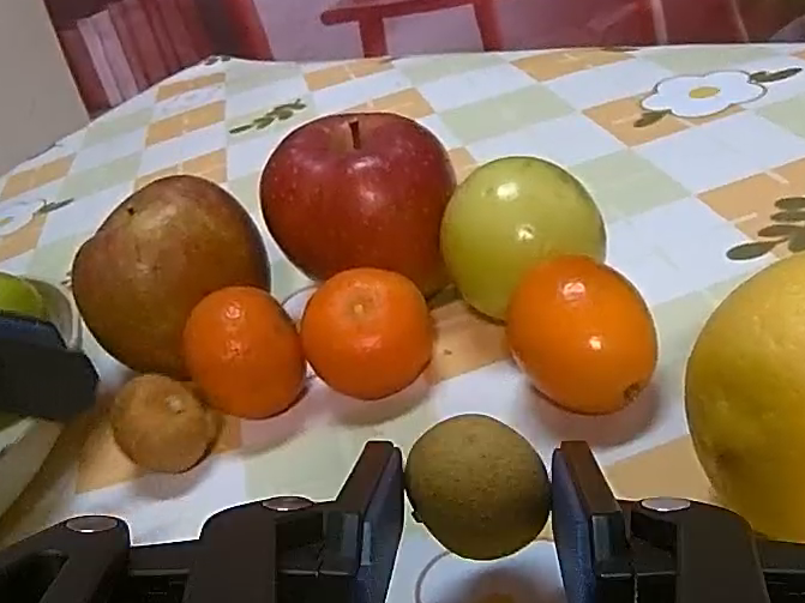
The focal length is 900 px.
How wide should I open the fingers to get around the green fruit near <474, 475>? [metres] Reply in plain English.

The breadth of the green fruit near <474, 475> is about 0.026 m.

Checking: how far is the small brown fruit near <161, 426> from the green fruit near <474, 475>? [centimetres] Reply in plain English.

A straight line from the small brown fruit near <161, 426> to the green fruit near <474, 475> would be 13.6 cm long.

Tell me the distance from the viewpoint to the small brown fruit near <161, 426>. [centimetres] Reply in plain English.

The small brown fruit near <161, 426> sits 24.7 cm from the camera.

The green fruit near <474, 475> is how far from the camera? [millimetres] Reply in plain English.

The green fruit near <474, 475> is at a depth of 147 mm.

